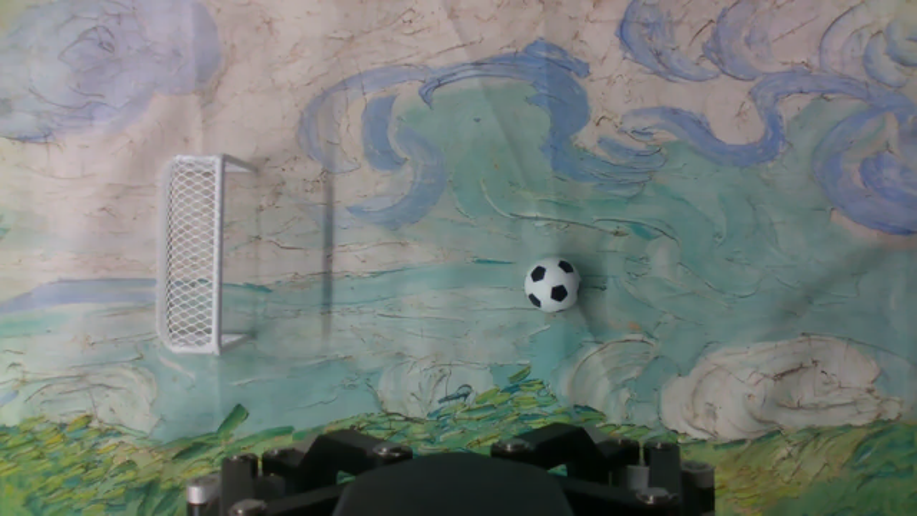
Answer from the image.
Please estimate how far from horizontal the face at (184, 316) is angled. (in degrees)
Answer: 1
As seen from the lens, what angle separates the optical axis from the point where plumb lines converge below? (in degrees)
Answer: 1
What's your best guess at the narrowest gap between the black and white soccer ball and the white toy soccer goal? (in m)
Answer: 0.175
